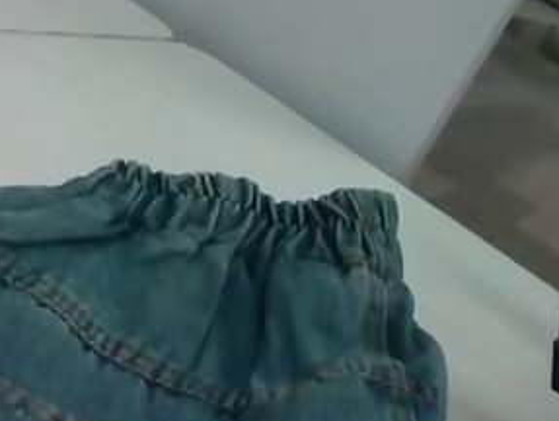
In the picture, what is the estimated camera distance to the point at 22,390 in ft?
1.220

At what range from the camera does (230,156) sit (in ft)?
2.363

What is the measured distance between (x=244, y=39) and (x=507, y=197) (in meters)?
2.929

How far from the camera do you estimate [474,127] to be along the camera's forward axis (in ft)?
14.727

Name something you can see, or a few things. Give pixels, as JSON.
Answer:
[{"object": "waist", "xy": [234, 205]}]

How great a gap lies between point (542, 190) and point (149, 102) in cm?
354.1

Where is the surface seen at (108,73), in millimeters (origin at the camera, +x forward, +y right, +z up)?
(743, -108, 86)

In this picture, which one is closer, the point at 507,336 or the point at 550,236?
the point at 507,336

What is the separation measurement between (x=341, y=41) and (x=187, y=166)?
28.3 cm

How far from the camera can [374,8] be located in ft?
2.934

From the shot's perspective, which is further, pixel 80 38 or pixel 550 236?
pixel 550 236

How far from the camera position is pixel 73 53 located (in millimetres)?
742

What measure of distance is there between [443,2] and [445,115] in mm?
85

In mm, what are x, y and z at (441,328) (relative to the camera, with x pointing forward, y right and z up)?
(642, 87, -63)

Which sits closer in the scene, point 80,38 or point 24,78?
point 24,78

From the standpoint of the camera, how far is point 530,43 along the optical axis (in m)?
5.594

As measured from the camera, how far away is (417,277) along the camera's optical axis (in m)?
0.699

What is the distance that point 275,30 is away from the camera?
0.926m
